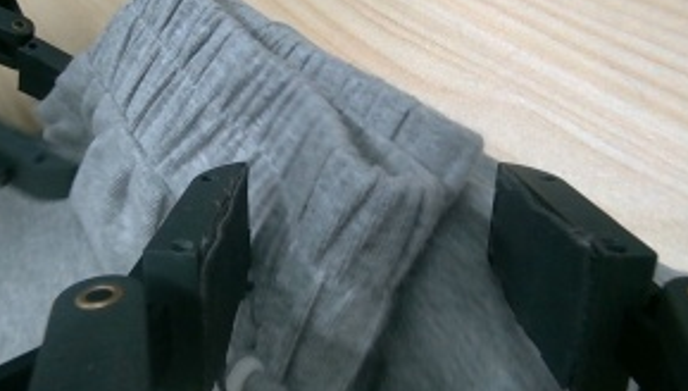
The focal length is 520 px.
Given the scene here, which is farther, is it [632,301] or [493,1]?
[493,1]

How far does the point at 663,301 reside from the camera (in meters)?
0.067

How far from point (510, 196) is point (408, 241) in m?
0.025

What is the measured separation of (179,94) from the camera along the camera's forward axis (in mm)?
150

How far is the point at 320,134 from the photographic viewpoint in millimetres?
113

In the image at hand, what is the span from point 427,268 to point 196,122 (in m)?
0.073

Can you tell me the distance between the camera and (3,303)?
0.183 m

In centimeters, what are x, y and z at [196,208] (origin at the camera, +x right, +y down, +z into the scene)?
(-2.3, 0.2, 8.0)

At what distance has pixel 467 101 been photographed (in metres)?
0.174

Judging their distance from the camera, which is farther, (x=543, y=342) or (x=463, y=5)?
(x=463, y=5)

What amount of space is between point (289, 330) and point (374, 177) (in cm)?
3.6

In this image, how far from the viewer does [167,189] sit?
0.463 feet

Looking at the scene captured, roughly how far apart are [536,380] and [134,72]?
142mm

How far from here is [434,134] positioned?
0.133 m

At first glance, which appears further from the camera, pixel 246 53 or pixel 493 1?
pixel 493 1

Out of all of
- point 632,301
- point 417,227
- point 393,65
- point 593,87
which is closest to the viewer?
point 632,301

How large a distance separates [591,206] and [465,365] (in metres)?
0.048

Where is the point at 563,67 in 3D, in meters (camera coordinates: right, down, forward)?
(0.072, -0.042, 0.170)

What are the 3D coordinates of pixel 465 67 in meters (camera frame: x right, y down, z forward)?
(0.042, -0.045, 0.180)

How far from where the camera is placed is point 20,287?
18.5cm

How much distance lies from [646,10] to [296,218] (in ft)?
0.470

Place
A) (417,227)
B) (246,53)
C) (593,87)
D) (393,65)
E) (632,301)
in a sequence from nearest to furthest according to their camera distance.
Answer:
1. (632,301)
2. (417,227)
3. (246,53)
4. (593,87)
5. (393,65)

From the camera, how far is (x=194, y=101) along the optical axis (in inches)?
5.72
